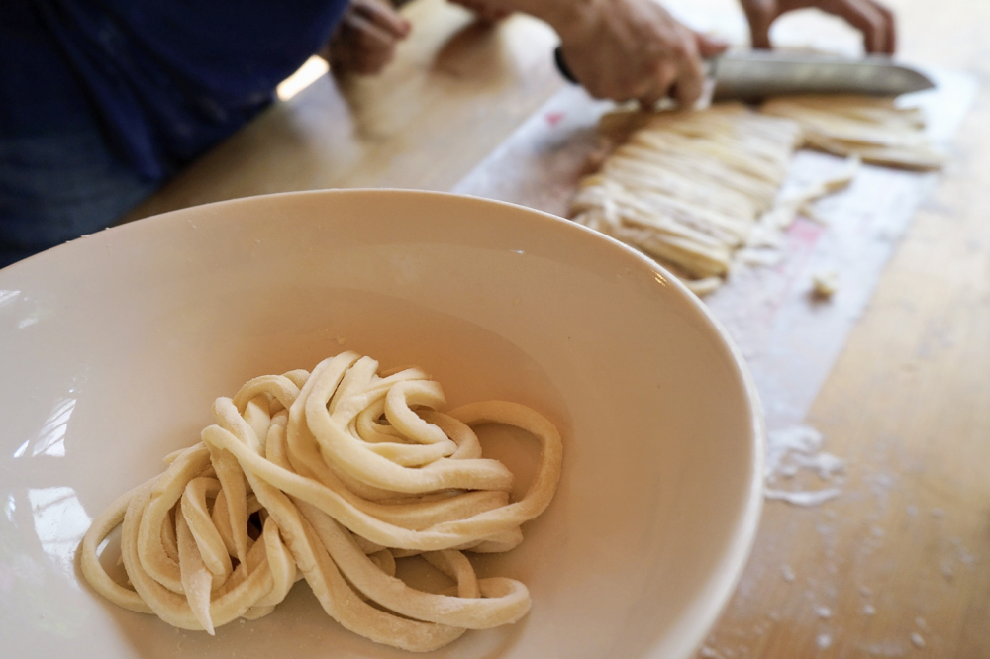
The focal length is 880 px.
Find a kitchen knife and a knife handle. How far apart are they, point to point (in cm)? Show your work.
Kitchen knife: pixel (800, 76), depth: about 74.7 cm
Knife handle: pixel (573, 79), depth: about 74.6 cm
Gap in the image plane: about 19.4 cm
Depth gap = 74.7 - 74.6 = 0.1 cm
Distance = sqrt(gap in the image plane^2 + depth gap^2) = sqrt(19.4^2 + 0.1^2) = 19.4 cm
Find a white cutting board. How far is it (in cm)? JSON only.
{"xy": [809, 247], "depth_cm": 62.6}
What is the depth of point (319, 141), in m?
0.69
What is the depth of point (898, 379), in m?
0.54
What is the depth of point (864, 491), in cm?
49.6
